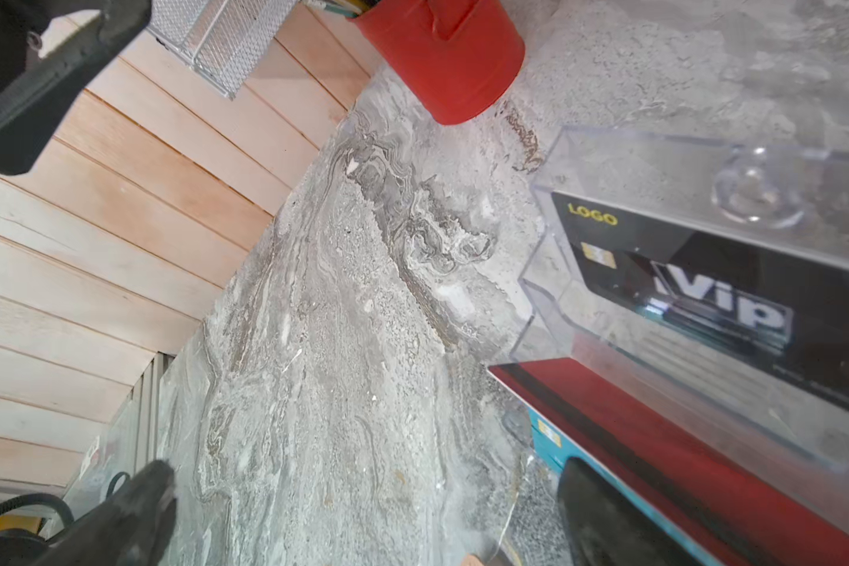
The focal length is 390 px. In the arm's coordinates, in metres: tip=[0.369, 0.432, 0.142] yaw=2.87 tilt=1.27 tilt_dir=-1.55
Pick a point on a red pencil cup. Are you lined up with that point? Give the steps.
Red pencil cup: pixel (439, 28)
Going straight down, the gripper lands at: (572, 539)
Error right in the picture ≈ 0.026 m, after correcting for the viewing angle (in raw pixels, the point is left of the landing spot)
Error up in the picture ≈ 0.272 m
Picture right, in the arm's axes = (cos(yaw), sin(yaw)) = (cos(2.87), sin(2.87)) = (-0.963, 0.268)
Picture up, in the arm's axes = (-sin(yaw), cos(yaw)) = (-0.268, -0.963)
Move = error right × picture right + error up × picture up = 0.026 × (-0.963, 0.268) + 0.272 × (-0.268, -0.963) = (-0.098, -0.255) m
Target = tip + move = (0.369, 0.432) + (-0.098, -0.255) = (0.271, 0.177) m
Distance to move = √((-0.098)² + (-0.255)²) = 0.273 m
Lined up (within 0.02 m)? 0.273 ≥ 0.02, so no
